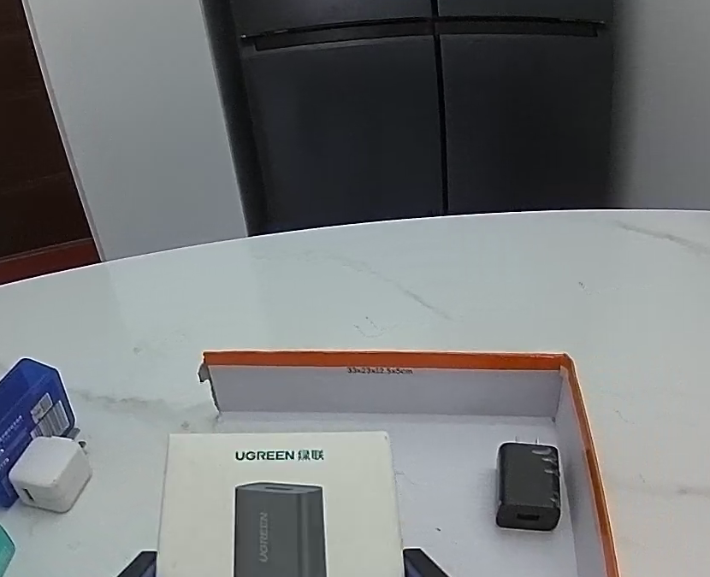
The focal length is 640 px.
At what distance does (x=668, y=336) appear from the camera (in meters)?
0.460

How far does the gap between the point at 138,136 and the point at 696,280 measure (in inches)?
43.59

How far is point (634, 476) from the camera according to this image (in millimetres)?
347

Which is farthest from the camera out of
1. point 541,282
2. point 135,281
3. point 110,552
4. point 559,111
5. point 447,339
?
point 559,111

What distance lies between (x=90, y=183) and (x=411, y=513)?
1.202 meters

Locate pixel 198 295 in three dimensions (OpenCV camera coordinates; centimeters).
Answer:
(-13.8, 0.4, 55.5)

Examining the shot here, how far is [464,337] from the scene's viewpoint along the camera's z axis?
1.546ft

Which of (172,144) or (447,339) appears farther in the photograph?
(172,144)

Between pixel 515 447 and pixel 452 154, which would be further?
pixel 452 154

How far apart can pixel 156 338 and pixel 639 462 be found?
1.229 feet

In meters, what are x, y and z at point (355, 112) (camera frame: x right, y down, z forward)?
(0.007, -0.377, 1.330)

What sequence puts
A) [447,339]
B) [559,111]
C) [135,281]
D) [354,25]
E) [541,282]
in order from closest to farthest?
[447,339]
[541,282]
[135,281]
[354,25]
[559,111]

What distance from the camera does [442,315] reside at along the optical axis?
0.496 metres

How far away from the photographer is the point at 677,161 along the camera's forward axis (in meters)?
1.206

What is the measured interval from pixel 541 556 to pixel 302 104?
115.6 cm

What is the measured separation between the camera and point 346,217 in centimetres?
146.5

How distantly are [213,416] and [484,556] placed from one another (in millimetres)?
204

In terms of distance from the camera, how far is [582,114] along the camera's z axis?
1.361 m

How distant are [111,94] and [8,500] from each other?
1057mm

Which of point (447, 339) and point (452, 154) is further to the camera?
point (452, 154)

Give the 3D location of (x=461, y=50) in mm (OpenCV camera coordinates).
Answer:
(230, -508, 1274)

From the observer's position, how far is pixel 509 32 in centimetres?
126.8

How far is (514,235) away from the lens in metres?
0.604
